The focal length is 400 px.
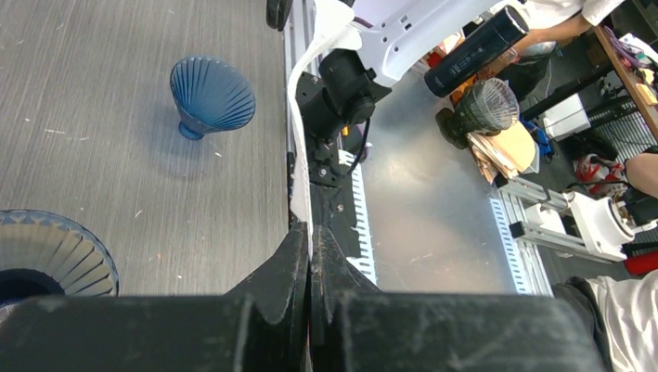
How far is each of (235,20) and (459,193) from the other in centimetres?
50.1

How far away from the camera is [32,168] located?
0.360m

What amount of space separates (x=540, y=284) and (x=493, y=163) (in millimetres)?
253

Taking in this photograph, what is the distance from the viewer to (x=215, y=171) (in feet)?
1.562

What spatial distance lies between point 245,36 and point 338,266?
58.5 cm

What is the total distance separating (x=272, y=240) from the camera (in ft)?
1.573

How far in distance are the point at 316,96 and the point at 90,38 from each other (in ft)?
0.942

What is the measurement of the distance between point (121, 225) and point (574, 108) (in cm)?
399.8

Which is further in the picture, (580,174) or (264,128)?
(580,174)

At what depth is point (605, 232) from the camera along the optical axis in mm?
935

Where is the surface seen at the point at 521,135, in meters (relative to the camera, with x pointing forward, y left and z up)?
(0.854, -0.404, 0.106)

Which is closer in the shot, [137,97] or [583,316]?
[137,97]

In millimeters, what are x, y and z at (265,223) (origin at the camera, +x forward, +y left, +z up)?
(486, 77, -45)

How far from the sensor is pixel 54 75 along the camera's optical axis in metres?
0.409

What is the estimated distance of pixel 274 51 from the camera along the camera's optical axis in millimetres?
639

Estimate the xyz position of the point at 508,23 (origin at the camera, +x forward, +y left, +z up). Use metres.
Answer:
(0.738, -0.327, 0.297)

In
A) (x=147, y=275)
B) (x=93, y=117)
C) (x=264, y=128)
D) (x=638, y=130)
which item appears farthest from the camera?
(x=638, y=130)

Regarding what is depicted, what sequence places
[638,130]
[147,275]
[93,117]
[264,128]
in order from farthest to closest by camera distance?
1. [638,130]
2. [264,128]
3. [93,117]
4. [147,275]

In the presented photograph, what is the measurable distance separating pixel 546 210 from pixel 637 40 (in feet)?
8.309

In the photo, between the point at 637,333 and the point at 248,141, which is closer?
the point at 248,141

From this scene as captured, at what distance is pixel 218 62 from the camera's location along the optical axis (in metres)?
0.447

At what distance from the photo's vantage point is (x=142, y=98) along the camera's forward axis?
0.459 metres

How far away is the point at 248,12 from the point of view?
64.2 cm
